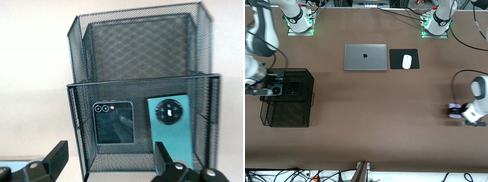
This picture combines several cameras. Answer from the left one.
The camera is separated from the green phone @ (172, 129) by 253mm.
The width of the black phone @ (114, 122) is 70mm.
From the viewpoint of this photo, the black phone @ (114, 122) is 266mm away.
